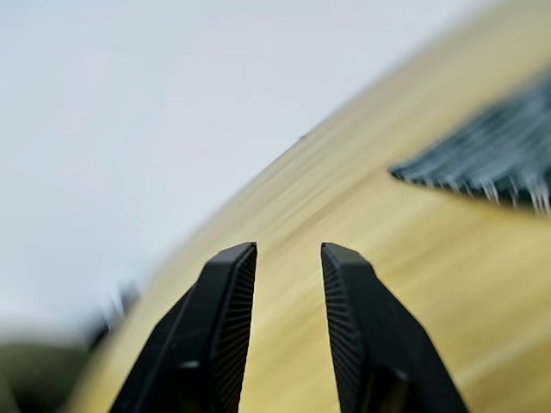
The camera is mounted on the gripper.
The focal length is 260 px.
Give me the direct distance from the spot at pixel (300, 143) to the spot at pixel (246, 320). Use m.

0.739

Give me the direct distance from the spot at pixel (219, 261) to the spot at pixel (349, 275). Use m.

0.037

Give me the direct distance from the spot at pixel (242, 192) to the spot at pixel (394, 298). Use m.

0.698

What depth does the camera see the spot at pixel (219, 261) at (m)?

0.076

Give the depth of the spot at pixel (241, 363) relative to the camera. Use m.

0.072

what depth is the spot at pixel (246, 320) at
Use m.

0.078

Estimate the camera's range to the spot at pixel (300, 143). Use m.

0.763

